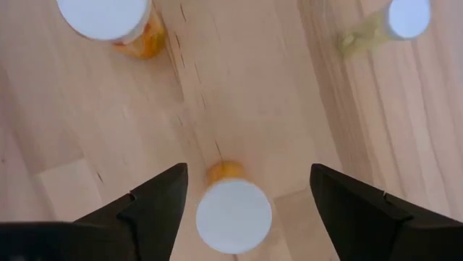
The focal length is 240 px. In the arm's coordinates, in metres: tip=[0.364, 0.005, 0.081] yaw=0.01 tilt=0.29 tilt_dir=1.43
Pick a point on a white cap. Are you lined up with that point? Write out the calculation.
White cap: pixel (234, 214)
Spot straight below the gripper: (239, 147)
Error right in the image ≈ -0.008 m
Error up in the image ≈ -0.030 m
Image right, in the arm's axes = (cos(yaw), sin(yaw)) = (cos(0.01), sin(0.01)) = (1.000, 0.010)
Image up, in the arm's axes = (-sin(yaw), cos(yaw)) = (-0.010, 1.000)
Move = error right × image right + error up × image up = -0.008 × (1.000, 0.010) + (-0.030) × (-0.010, 1.000) = (-0.008, -0.030) m
New position = tip + move = (0.364, 0.005) + (-0.008, -0.030) = (0.356, -0.025) m
Distance to move = √((-0.008)² + (-0.030)²) = 0.031 m
Lined up (within 0.02 m)? 0.031 ≥ 0.02, so no
